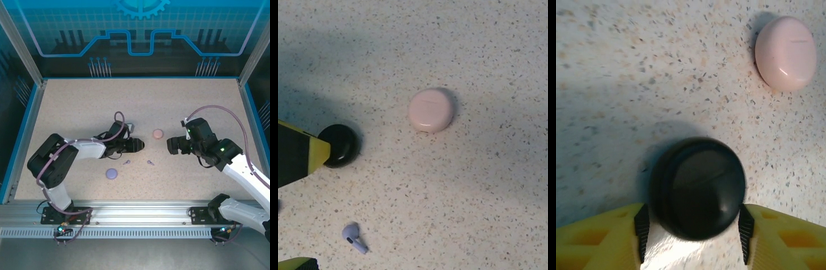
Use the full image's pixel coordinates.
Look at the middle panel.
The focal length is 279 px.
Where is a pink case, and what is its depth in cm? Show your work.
Location: (431, 110)
Opposite edges: (408, 111), (454, 111)
Size in pixels = 454 - 408 = 46 px
True size ≈ 4.9 cm
Distance from the camera = focal length * true size / size in pixels = 279 * 4.9 / 46 = 29.7 cm
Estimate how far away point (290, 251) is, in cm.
28.9
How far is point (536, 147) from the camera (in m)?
0.29
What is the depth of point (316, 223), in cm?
29.4
